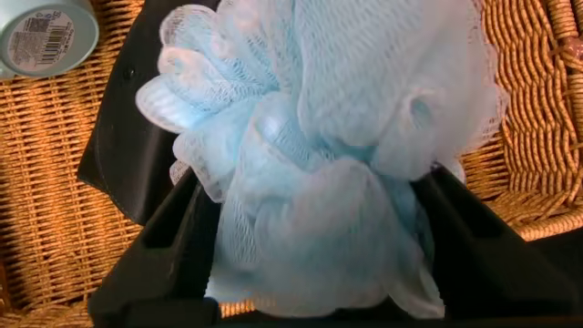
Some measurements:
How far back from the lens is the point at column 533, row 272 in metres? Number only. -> 0.065
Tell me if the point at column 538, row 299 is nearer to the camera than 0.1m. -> Yes.
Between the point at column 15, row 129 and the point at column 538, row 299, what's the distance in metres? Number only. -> 0.292
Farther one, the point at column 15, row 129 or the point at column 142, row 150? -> point at column 15, row 129
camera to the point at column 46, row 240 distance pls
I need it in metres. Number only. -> 0.210
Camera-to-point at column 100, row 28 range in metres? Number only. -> 0.210
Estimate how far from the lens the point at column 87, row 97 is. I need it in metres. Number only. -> 0.212
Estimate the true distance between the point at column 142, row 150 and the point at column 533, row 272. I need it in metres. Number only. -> 0.183
